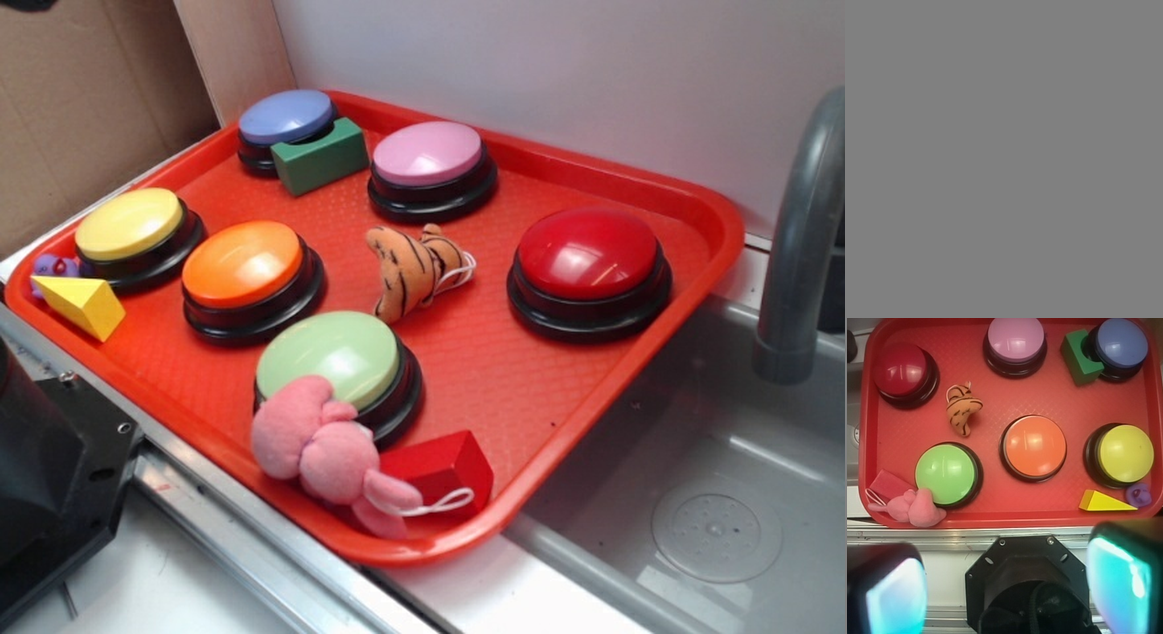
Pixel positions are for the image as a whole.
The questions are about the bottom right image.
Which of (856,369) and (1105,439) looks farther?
(856,369)

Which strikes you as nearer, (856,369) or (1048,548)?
(1048,548)

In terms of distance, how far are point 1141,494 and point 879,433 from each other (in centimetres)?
35.9

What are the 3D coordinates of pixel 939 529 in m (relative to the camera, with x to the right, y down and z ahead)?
(-0.085, 0.070, 0.281)

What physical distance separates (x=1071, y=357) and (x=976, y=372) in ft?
0.416

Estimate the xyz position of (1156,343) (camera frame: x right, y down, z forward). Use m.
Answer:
(0.216, -0.191, 0.285)

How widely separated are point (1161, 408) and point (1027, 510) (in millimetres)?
233

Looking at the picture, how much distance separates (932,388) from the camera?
0.284 m

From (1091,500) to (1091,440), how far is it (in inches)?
3.07

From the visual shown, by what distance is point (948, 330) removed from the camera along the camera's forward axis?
0.982 feet

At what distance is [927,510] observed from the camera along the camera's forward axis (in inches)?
9.67

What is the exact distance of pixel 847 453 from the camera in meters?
0.301

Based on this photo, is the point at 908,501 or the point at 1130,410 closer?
the point at 908,501

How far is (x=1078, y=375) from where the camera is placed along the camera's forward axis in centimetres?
28.0

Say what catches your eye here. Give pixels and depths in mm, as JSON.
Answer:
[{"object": "red tray", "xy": [1007, 505], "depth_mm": 286}, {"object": "orange button", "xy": [1033, 446], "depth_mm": 257}, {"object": "little striped tiger", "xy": [963, 407], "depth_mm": 248}, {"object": "red button", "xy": [905, 371], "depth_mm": 262}, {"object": "green button", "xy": [947, 473], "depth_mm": 256}]

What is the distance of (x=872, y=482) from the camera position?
28.3 cm

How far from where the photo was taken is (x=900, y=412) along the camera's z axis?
0.292m

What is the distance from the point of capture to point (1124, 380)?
0.972 feet
